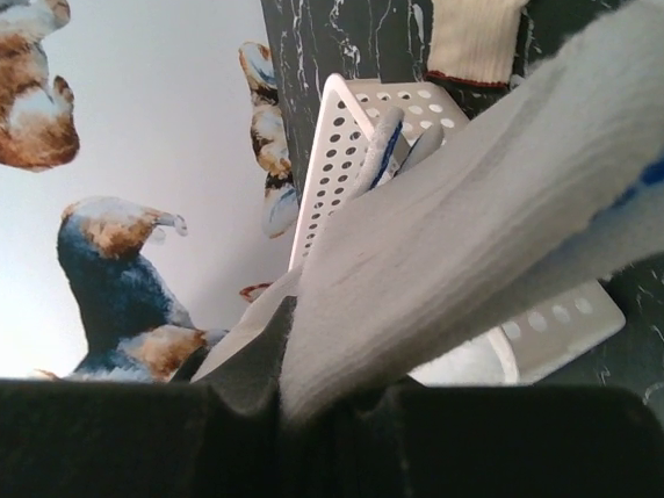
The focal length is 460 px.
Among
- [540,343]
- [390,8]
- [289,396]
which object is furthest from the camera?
[390,8]

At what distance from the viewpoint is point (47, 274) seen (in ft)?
1.959

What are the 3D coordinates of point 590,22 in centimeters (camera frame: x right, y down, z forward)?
(11.9, -10.5, 21.1)

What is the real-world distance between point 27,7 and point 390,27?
0.494 m

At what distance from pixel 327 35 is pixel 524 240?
445mm

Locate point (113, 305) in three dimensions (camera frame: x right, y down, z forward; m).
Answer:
(-0.310, 0.081, 0.635)

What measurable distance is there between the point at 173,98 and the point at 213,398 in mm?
684

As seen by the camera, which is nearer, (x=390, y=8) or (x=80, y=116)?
(x=390, y=8)

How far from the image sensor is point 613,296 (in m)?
0.233

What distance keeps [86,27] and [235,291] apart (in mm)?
417

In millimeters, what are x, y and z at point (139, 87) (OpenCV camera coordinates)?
(-267, -224, 621)

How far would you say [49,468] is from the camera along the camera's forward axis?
29mm

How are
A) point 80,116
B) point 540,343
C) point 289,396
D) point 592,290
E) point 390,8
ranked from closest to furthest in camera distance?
1. point 289,396
2. point 540,343
3. point 592,290
4. point 390,8
5. point 80,116

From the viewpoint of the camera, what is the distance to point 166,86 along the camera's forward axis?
0.635 meters

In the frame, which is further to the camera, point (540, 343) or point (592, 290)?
point (592, 290)

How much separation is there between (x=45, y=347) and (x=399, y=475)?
708 mm

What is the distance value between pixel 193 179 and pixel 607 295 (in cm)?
56.6

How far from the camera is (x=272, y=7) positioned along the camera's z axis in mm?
578

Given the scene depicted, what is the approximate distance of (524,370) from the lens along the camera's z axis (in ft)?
0.630

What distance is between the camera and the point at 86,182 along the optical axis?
0.606 m

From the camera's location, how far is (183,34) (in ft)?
2.090

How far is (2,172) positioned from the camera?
56.5cm

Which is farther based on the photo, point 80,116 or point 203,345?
point 203,345
